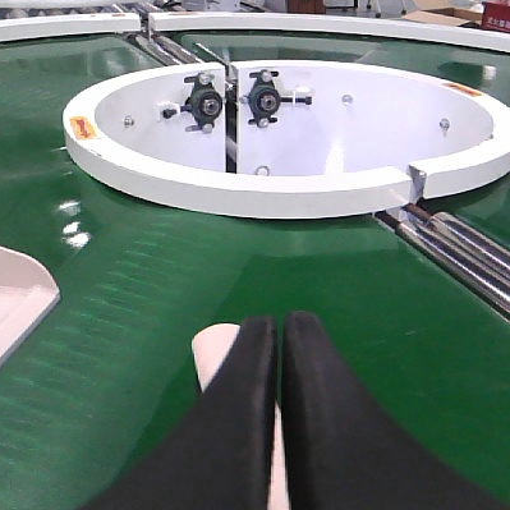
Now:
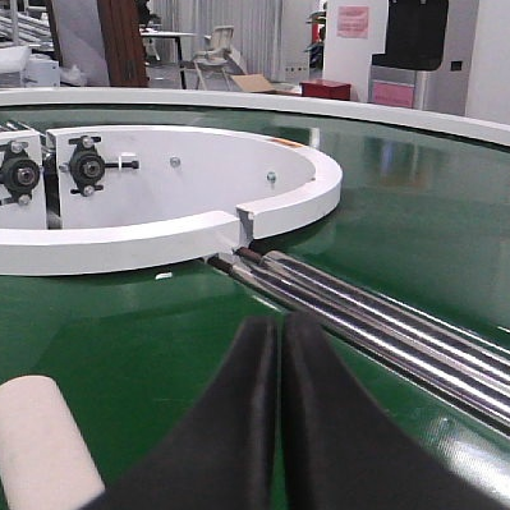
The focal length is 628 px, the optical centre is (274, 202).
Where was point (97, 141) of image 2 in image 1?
[275, 75]
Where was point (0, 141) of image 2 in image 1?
[190, 72]
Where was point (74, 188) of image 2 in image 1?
[251, 118]
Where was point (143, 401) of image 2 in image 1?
hidden
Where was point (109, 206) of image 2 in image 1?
[281, 138]
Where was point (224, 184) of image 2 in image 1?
[394, 126]
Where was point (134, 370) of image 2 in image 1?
hidden
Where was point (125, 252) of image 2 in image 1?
[302, 202]
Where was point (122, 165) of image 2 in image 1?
[296, 100]
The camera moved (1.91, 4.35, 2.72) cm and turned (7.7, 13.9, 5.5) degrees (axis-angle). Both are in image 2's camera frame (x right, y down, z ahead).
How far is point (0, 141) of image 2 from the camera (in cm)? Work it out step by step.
In image 1: (190, 72)
Lens distortion: small
Corrected for the turn = (190, 72) rotated by (-7.7, -13.9, -5.5) degrees = (21, 169)
Disparity in y = 169 - 141 = 28 px
Pixels from centre = 169 - 202 = -33 px
Depth = (focal length × move down - pixels from centre × move ahead) / disparity = (628 × 4.35 - (-33) × 2.72) / 28 = (2731.8 - (-89.76)) / 28 = 2821.56 / 28 = 100.8 cm
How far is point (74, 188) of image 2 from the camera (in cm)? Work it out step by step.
In image 1: (251, 118)
Lens distortion: small
Corrected for the turn = (251, 118) rotated by (-7.7, -13.9, -5.5) degrees = (91, 212)
Disparity in y = 212 - 188 = 24 px
Pixels from centre = 212 - 202 = 10 px
Depth = (focal length × move down - pixels from centre × move ahead) / disparity = (628 × 4.35 - 10 × 2.72) / 24 = (2731.8 - 27.2) / 24 = 2704.6 / 24 = 112.7 cm
